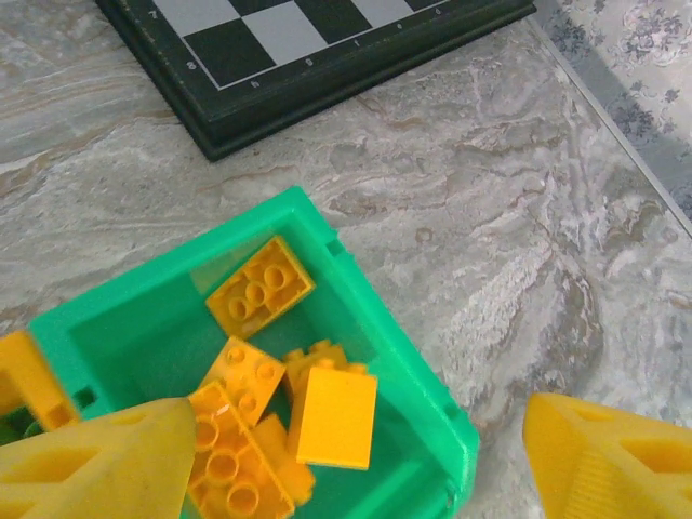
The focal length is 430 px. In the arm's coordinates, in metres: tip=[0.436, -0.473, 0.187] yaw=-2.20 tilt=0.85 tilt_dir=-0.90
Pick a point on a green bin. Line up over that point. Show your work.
Green bin: pixel (131, 331)
Spot straight below the gripper: (287, 419)
Gap right in the image ~ -0.072 m
Gap up in the image ~ 0.038 m
Image right, in the arm's axes = (cos(yaw), sin(yaw)) = (cos(-2.20), sin(-2.20)) = (-0.589, -0.808)
Image up, in the arm's axes = (-sin(yaw), cos(yaw)) = (0.808, -0.589)
Move = gap right * image right + gap up * image up = -0.072 * (-0.589, -0.808) + 0.038 * (0.808, -0.589) = (0.073, 0.036) m
New position = tip + move = (0.436, -0.473) + (0.073, 0.036) = (0.509, -0.437) m
Length of the move = sqrt(0.073**2 + 0.036**2) = 0.081 m
Lined up before moving (within 0.02 m)? 0.081 >= 0.02, so no
